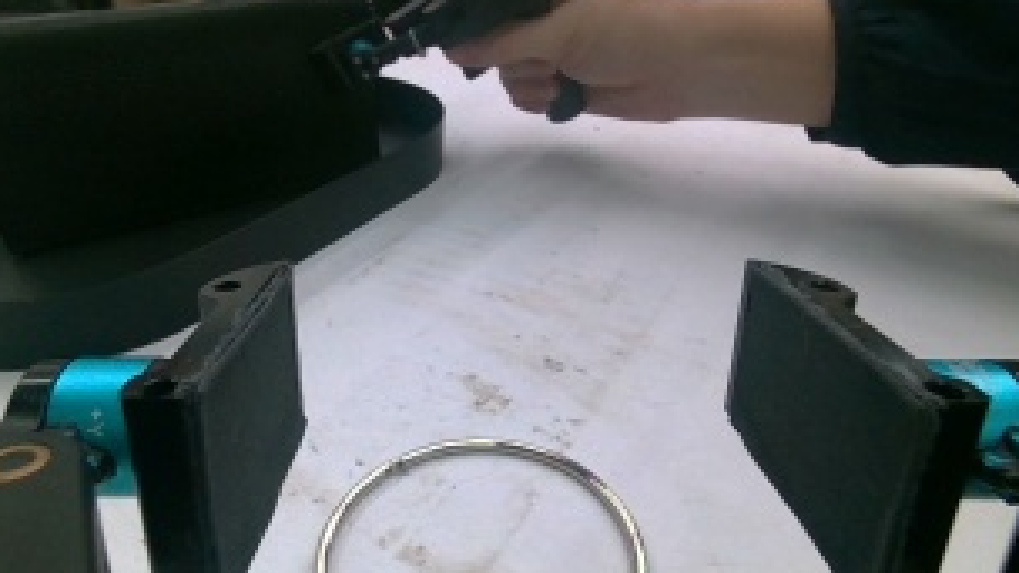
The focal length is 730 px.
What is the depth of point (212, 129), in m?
0.365
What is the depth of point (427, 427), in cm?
24.0
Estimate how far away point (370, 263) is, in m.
0.328
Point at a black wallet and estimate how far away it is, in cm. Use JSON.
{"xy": [162, 112], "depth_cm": 35.4}
